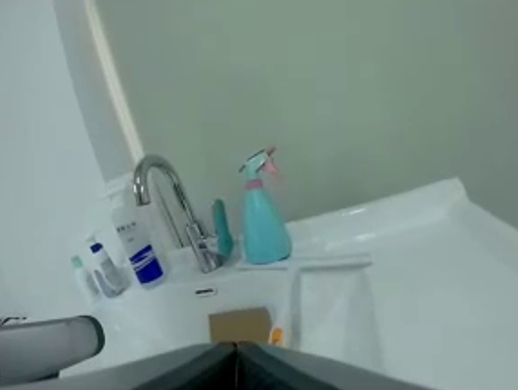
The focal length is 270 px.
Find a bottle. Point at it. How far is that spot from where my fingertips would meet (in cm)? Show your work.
Where the fingertips would meet: at (215, 335), depth: about 10.7 cm
Bottle: at (263, 229), depth: about 48.5 cm
Ahead = object depth - fingertip depth = 48.5 - 10.7 = 37.8 cm
Right of the fingertips: about 6.2 cm
Down from the fingertips: about -1.3 cm
Total distance = sqrt(ahead^2 + right^2 + down^2) = sqrt(37.8^2 + 6.2^2 + (-1.3)^2) = 38.3 cm
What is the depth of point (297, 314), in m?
0.443
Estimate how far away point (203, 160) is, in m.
0.796
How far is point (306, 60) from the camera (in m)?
0.635
